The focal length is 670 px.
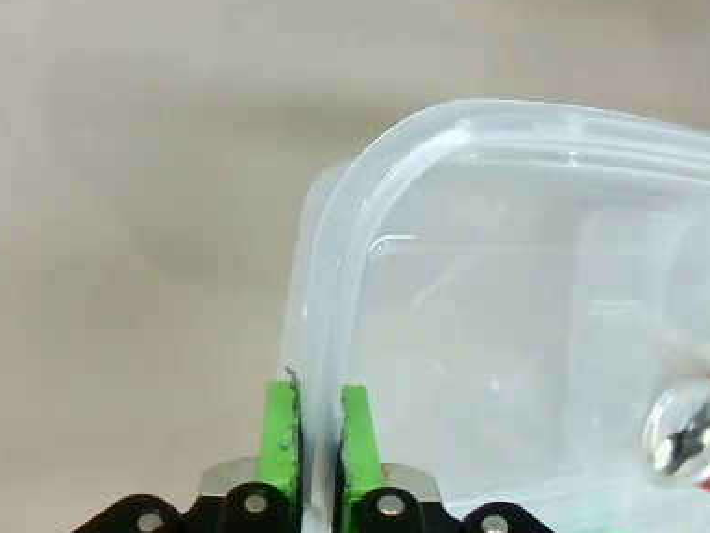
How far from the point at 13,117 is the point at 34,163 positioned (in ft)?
0.085

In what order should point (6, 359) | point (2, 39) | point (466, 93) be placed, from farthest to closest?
point (466, 93)
point (6, 359)
point (2, 39)

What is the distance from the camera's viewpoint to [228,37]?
32.2 cm

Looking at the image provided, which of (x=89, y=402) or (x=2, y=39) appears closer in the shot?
(x=2, y=39)

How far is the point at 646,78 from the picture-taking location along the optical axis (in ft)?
1.324

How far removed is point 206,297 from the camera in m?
0.348

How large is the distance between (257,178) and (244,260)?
0.044 m

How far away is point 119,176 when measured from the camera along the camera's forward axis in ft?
1.052

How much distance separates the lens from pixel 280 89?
33.6 centimetres

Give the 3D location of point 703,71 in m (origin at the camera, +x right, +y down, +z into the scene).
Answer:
(0.250, -0.136, 0.419)

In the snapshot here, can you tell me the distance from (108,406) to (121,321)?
0.050 m

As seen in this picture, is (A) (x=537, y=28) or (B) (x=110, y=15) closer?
(B) (x=110, y=15)

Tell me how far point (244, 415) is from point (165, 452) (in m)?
0.051

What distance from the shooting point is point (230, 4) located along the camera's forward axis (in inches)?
12.53

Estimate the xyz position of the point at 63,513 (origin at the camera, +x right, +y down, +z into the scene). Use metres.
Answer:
(-0.168, 0.147, 0.349)

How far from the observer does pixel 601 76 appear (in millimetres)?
393

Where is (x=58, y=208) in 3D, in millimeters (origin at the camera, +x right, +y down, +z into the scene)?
(-149, -30, 314)

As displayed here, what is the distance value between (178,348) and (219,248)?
0.059m

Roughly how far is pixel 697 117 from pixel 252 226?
0.319 m

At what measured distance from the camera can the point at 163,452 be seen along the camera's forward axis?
35.9cm

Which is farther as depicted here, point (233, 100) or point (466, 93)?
point (466, 93)

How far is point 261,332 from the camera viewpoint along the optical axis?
36.1 centimetres

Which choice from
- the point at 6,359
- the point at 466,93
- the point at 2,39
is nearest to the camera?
the point at 2,39
